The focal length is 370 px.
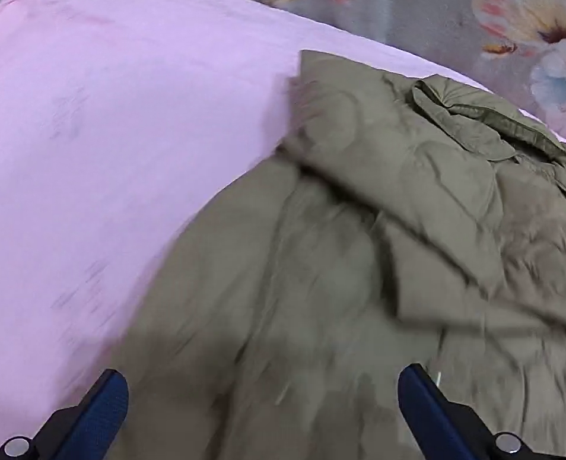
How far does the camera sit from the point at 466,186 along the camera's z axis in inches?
8.53

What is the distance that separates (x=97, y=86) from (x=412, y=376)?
29.9 centimetres

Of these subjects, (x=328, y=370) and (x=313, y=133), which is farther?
(x=313, y=133)

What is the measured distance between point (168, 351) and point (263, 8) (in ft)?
1.602

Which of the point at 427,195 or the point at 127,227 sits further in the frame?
the point at 427,195

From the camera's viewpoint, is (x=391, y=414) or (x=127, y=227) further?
(x=127, y=227)

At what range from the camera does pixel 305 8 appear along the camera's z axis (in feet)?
1.654

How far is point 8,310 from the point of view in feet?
0.383

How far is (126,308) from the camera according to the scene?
13.8cm

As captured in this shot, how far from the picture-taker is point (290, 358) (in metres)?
0.139

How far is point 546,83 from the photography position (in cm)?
44.2

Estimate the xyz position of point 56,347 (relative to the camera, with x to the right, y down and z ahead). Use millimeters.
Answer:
(-87, 43, 115)

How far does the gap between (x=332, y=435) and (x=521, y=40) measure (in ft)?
1.911

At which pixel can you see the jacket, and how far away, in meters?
(378, 355), 0.149 meters

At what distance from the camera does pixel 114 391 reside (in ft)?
0.286

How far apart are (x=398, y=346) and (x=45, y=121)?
0.267 meters

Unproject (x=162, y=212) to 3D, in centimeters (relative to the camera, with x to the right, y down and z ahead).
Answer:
(-6.1, -1.0, 18.1)

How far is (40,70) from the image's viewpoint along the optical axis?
10.15 inches
